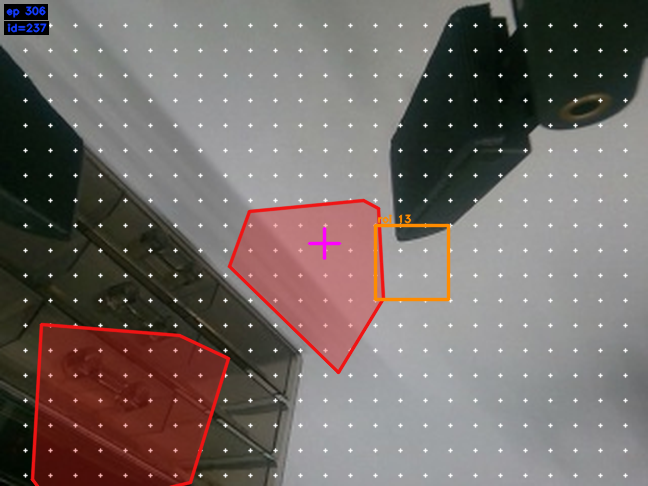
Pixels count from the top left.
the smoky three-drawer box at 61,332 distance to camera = 15.8 cm.
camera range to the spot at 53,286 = 16.0 cm.
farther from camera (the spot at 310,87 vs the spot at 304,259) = The spot at 304,259.
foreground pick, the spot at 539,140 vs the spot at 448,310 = The spot at 539,140.
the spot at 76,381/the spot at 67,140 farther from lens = The spot at 76,381.
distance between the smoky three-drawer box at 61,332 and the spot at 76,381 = 1.9 cm.
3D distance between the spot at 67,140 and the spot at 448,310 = 20.4 cm.
